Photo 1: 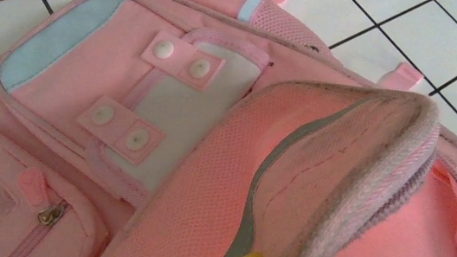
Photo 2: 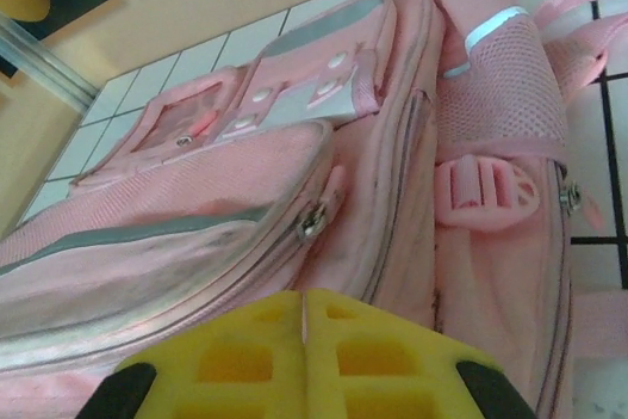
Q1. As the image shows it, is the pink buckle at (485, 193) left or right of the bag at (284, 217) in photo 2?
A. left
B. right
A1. B.

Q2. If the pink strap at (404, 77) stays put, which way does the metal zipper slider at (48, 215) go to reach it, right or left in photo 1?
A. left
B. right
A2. B.

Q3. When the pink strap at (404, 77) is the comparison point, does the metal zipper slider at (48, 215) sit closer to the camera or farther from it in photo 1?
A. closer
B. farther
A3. A.

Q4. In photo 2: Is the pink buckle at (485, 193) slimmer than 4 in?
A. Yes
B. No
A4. A.

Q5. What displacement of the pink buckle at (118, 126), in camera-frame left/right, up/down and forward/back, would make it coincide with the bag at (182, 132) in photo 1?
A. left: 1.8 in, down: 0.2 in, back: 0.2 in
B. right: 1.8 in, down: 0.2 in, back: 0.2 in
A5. B.

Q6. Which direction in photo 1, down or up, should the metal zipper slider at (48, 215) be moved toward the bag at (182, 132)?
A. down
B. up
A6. B.

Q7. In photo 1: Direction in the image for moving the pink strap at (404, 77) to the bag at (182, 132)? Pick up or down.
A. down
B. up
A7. A.

